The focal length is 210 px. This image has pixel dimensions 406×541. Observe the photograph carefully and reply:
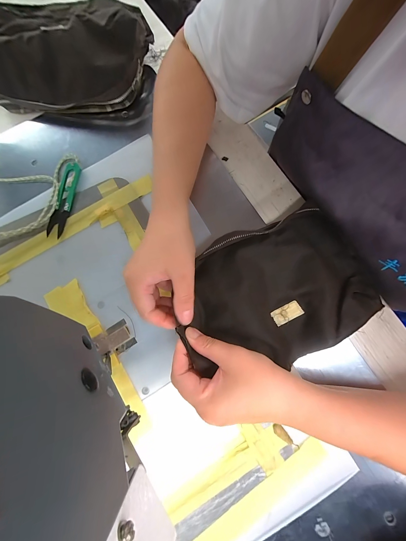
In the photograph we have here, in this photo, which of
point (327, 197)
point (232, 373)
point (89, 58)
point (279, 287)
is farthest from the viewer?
point (89, 58)

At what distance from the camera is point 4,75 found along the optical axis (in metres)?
0.304

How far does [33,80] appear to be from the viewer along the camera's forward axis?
0.312 metres

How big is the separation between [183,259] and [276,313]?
133mm

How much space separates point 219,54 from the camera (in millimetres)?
218

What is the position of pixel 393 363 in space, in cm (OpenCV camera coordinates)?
(22.7, 11.0, 25.1)

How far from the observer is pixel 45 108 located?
313 mm

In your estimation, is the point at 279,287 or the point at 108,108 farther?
the point at 108,108

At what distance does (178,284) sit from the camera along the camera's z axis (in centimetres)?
19.6

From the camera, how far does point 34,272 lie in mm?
274

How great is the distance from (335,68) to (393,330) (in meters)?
0.283

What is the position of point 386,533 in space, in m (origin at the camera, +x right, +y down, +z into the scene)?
(0.190, 0.271, 0.217)

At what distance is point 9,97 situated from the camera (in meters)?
0.313

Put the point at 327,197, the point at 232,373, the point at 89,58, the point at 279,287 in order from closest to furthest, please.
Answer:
1. the point at 232,373
2. the point at 327,197
3. the point at 279,287
4. the point at 89,58

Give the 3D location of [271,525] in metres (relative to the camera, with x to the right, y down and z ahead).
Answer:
(0.070, 0.262, 0.217)

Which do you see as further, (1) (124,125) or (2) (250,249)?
(1) (124,125)

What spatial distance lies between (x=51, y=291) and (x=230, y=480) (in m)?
0.300

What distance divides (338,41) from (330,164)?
0.290ft

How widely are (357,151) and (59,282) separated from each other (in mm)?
358

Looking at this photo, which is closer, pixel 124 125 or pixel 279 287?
pixel 279 287

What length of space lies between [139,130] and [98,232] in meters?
0.189

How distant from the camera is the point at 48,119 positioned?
0.328 m

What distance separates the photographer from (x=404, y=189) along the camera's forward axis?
0.176 m
